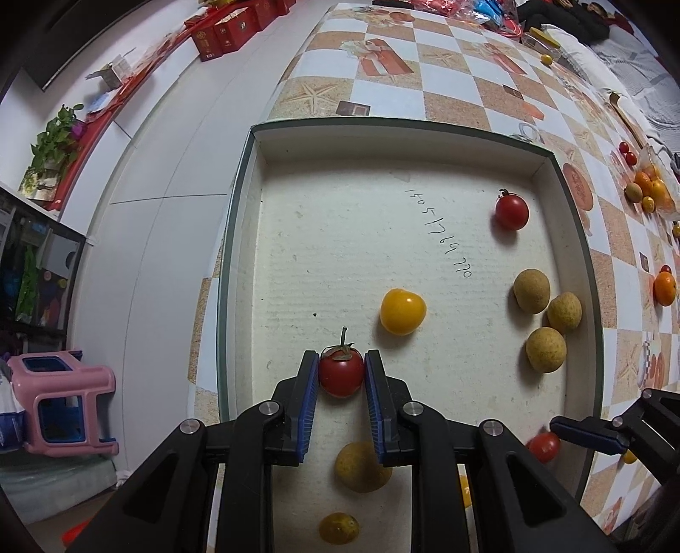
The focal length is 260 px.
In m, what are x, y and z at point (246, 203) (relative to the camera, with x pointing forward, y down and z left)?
(0.130, -0.047, 0.052)

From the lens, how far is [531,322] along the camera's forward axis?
13.2 centimetres

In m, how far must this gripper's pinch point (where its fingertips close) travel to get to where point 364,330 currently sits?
0.018

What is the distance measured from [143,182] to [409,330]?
1.287 m

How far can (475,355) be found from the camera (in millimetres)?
128

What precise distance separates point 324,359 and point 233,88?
145.1 centimetres

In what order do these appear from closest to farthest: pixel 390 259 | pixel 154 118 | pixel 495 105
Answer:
pixel 390 259 < pixel 495 105 < pixel 154 118

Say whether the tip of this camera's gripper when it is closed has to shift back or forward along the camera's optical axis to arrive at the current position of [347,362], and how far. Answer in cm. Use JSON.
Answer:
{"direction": "back", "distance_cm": 1.8}

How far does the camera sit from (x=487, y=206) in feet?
0.486

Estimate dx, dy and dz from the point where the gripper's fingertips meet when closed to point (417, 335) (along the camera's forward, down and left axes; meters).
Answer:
(0.001, -0.011, -0.039)

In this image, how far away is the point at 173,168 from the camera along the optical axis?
855 mm

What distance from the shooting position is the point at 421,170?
0.153 metres

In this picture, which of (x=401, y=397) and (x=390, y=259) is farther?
(x=390, y=259)

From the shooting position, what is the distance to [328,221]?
146mm

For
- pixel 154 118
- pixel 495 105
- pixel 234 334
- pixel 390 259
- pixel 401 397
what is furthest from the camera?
pixel 154 118

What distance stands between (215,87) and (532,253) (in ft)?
5.157

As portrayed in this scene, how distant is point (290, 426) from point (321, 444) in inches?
2.39

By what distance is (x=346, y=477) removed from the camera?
0.097 metres

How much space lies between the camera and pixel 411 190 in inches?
5.88

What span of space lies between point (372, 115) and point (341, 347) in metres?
0.174

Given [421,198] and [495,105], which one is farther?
[495,105]

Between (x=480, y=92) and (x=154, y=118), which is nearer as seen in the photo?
(x=480, y=92)

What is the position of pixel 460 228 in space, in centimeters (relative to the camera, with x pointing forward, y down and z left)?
(14.4, -3.7, -7.1)

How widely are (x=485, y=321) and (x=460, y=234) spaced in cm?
5.3

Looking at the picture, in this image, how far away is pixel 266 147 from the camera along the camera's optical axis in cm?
14.0

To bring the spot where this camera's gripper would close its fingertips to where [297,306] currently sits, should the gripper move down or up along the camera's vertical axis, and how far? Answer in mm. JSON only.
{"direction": "up", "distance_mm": 26}

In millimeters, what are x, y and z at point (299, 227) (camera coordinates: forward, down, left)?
(146, -36, 25)
